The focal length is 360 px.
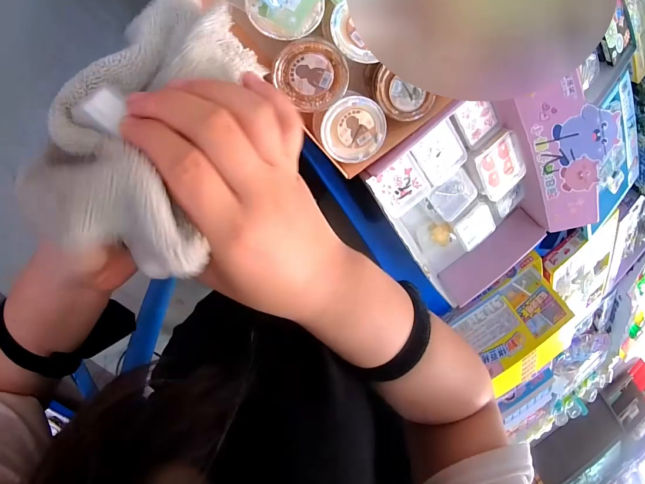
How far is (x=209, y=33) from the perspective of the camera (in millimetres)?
155

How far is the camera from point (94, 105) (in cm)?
13.4

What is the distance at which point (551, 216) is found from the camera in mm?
414

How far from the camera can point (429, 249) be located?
476mm

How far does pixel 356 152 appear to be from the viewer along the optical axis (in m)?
0.32

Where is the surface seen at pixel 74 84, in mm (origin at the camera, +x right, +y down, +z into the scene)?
(-129, -85, 146)

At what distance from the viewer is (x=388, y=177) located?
36.5 cm

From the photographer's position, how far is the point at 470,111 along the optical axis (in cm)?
34.6

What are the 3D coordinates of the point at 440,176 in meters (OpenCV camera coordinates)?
(0.131, -0.068, 0.376)

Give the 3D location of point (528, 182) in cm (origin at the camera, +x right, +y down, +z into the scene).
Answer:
(26.5, -6.8, 39.9)

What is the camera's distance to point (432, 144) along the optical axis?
354 mm

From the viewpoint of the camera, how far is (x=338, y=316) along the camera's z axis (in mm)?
196

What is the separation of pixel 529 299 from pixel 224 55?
0.59m

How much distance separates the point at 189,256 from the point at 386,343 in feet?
0.45
